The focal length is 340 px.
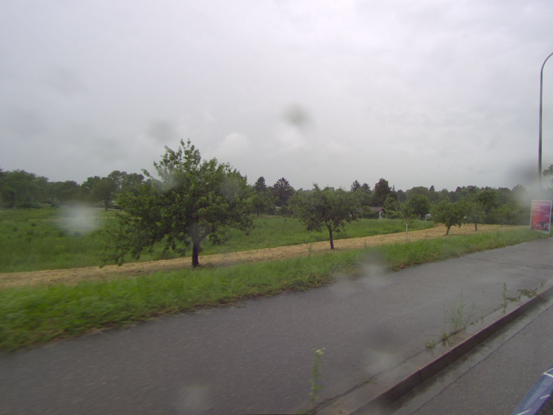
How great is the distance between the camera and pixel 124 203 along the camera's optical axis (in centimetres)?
1596

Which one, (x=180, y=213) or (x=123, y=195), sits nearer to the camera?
(x=180, y=213)

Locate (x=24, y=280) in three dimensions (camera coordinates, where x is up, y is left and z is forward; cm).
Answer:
(-325, 1162, 1593)

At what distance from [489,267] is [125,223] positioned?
44.7ft

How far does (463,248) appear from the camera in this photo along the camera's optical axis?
374 inches

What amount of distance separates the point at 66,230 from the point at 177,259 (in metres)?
30.1

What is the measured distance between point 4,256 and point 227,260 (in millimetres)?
14538

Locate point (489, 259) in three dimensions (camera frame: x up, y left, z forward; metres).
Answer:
(-1.24, -5.26, 8.46)

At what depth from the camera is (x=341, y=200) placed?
2450 cm

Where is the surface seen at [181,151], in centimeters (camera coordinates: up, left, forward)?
(266, 473, 1701)

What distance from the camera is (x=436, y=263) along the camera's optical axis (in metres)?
7.71

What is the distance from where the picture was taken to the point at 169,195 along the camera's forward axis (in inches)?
614

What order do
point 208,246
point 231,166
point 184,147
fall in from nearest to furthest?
point 184,147
point 231,166
point 208,246

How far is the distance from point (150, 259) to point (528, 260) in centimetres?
2479

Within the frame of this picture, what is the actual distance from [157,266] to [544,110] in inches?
852

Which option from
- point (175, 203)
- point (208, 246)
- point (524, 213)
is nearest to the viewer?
point (175, 203)

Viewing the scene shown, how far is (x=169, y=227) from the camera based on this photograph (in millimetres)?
15384

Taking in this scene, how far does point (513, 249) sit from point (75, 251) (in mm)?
30080

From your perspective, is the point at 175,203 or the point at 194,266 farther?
the point at 194,266

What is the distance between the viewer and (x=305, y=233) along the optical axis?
146ft

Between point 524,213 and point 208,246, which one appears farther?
point 524,213

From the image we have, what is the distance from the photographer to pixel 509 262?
8246 millimetres

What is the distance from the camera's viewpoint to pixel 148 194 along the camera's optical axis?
1848 cm
